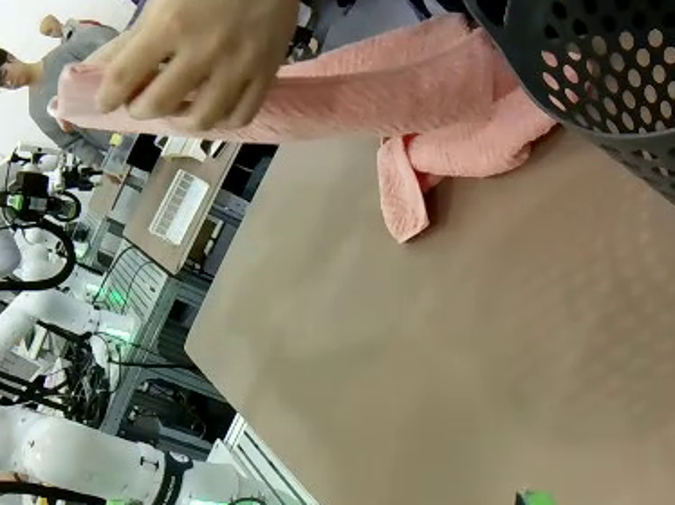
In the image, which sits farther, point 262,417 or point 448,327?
point 262,417

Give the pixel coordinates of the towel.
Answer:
[394, 89]

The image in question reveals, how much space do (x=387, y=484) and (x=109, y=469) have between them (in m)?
0.575

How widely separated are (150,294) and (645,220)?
5.851 ft

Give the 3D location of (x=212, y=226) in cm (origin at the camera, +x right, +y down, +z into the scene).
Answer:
(-40.8, -9.0, 210.9)

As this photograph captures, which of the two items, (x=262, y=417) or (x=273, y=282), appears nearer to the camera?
(x=262, y=417)

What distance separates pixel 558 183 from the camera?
615 mm

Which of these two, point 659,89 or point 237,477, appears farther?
point 237,477

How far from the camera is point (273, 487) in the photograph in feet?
3.389

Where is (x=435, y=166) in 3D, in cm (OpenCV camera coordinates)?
(11.4, -10.0, 74.8)

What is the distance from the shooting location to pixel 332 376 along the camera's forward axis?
78.1 centimetres

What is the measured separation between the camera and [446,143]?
74.1 centimetres

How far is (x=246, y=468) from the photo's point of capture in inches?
44.70

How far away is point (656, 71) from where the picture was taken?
0.461 meters

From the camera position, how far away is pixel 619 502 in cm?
41.4

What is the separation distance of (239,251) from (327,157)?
0.881ft

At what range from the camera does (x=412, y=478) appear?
23.35 inches

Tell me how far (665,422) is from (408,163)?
44.9 cm
